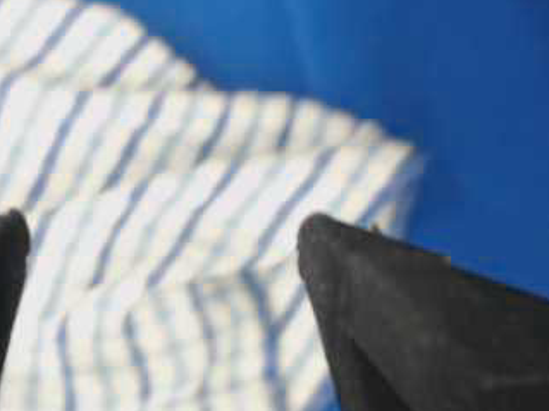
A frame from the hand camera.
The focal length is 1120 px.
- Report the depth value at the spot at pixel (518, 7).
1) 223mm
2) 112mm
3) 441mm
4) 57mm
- 3
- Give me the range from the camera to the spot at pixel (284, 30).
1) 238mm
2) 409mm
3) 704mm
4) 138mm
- 2
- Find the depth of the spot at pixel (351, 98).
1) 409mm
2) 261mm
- 1
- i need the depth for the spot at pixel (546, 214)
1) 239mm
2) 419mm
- 2
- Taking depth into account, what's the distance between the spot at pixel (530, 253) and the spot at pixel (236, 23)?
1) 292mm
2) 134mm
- 2
